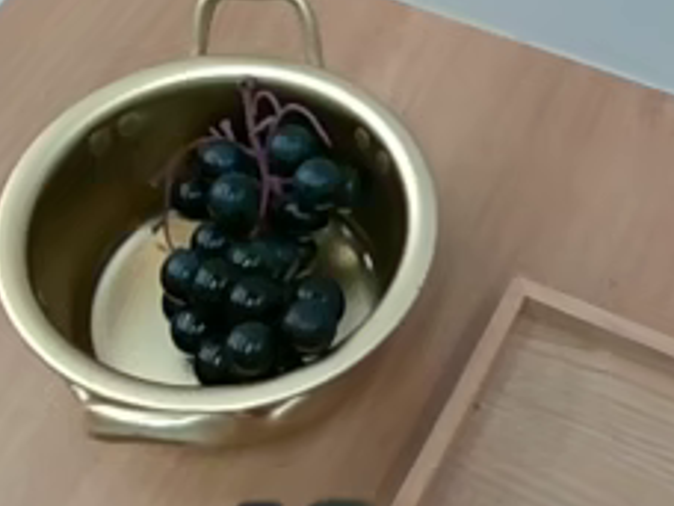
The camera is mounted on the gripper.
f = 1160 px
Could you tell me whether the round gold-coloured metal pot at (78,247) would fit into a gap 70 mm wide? No
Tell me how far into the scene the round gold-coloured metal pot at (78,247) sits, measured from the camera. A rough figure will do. About 474 mm
